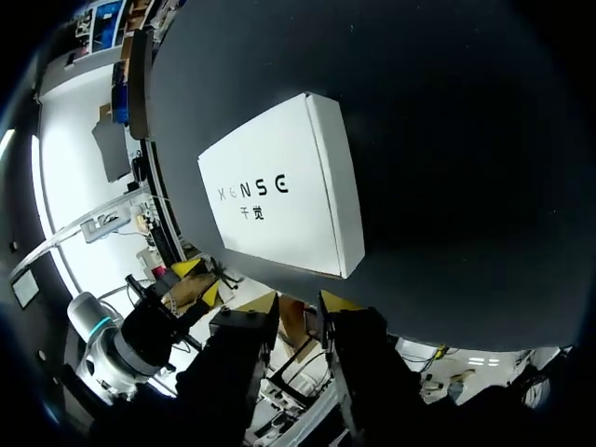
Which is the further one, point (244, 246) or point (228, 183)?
point (244, 246)

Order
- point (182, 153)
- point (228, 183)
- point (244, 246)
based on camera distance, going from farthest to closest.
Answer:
point (182, 153) → point (244, 246) → point (228, 183)

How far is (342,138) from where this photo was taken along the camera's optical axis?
0.441 feet

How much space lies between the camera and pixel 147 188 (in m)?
1.017

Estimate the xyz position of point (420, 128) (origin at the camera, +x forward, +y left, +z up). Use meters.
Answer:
(0.105, -0.082, 0.065)

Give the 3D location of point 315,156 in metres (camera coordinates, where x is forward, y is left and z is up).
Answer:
(0.119, -0.009, 0.042)

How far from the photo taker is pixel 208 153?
0.666 ft

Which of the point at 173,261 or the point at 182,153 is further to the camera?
the point at 173,261

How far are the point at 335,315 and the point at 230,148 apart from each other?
16.4 cm

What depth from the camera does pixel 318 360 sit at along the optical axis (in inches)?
85.23

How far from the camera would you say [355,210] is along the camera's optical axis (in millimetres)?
151

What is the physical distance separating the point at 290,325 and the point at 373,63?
1.348 metres

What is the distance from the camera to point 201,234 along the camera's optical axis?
0.456 metres

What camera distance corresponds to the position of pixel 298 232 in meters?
0.154

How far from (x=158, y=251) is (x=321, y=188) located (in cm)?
147.9

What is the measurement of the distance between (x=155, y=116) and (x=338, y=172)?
27.19 inches

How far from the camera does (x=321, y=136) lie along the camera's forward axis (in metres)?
0.113

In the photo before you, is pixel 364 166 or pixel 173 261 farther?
pixel 173 261

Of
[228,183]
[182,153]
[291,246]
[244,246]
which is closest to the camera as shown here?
[291,246]

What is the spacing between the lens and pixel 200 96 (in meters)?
0.246

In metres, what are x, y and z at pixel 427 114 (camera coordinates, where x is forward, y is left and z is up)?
(0.096, -0.086, 0.074)

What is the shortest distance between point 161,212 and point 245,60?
1.278 metres

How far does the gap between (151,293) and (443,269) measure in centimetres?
31.6
